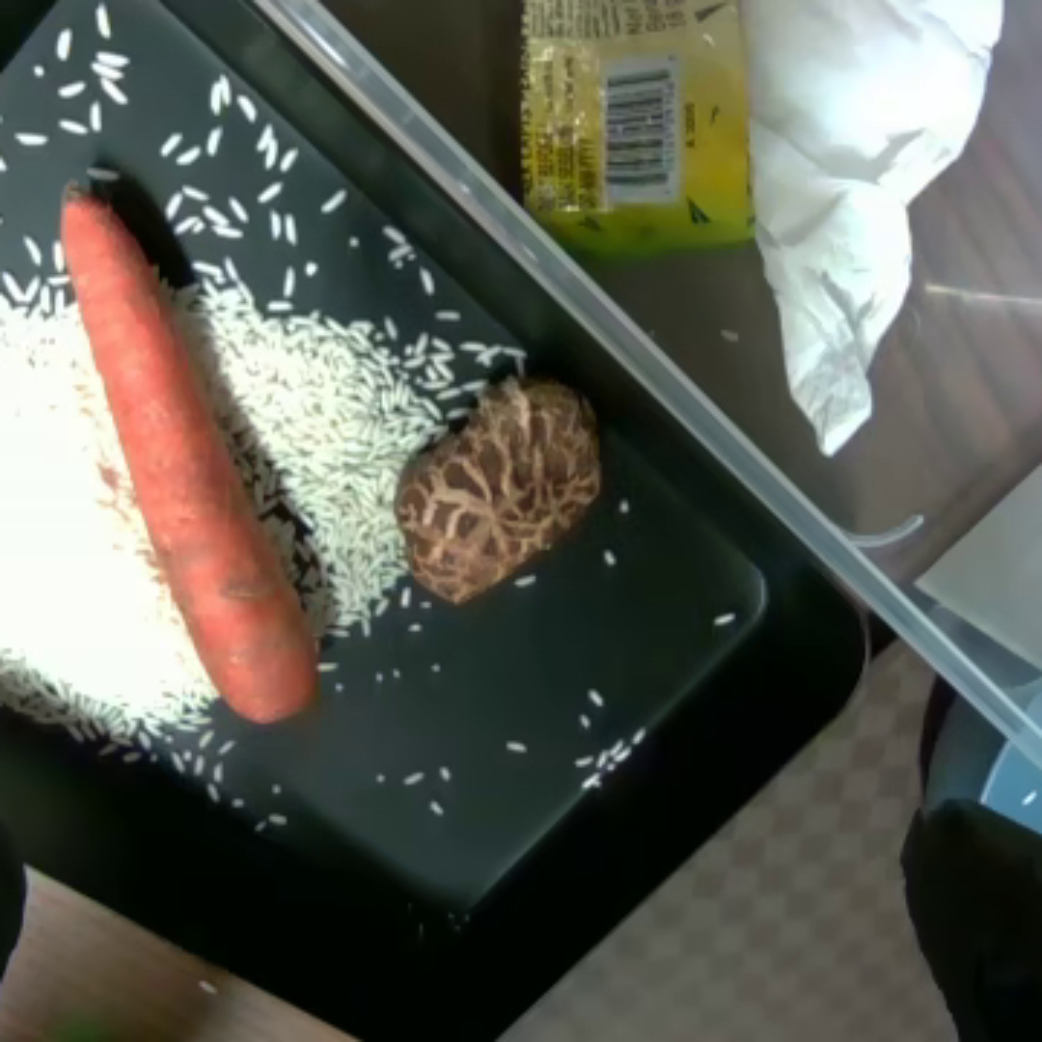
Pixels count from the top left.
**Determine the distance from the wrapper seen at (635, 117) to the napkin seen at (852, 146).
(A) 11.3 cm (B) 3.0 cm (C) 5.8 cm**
C

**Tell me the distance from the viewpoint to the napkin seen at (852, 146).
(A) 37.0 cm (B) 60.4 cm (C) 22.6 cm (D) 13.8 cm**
C

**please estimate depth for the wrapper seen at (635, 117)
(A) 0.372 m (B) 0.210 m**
B

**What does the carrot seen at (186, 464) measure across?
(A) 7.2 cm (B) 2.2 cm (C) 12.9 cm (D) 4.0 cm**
B

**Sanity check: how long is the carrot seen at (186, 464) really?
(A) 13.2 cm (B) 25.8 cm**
A

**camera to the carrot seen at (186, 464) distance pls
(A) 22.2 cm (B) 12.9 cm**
A

